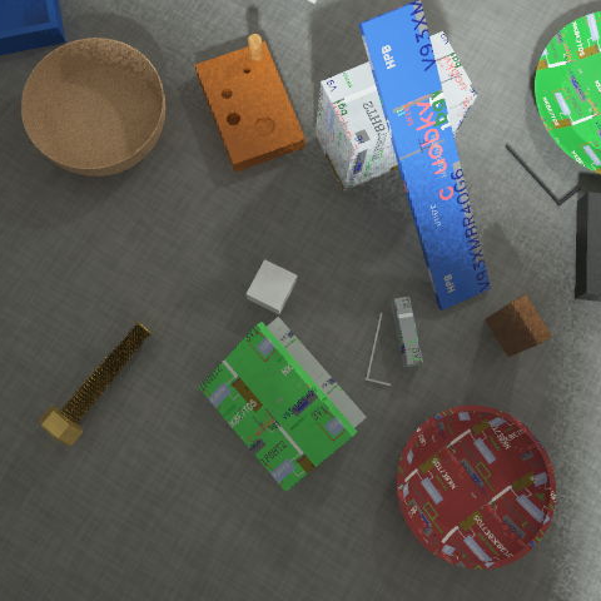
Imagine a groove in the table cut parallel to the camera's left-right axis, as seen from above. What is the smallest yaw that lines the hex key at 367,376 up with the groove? About 77°
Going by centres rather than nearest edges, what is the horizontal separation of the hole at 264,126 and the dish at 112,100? About 15.3 cm
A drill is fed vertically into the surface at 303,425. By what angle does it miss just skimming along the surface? About 49°
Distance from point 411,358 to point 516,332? About 8.8 cm
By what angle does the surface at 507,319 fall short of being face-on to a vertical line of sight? About 90°
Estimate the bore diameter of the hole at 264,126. About 1.8 cm
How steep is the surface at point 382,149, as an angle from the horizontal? About 90°
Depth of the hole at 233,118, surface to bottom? About 1.1 cm
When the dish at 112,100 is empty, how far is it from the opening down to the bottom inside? About 3.4 cm
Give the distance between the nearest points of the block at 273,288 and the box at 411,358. About 8.6 cm
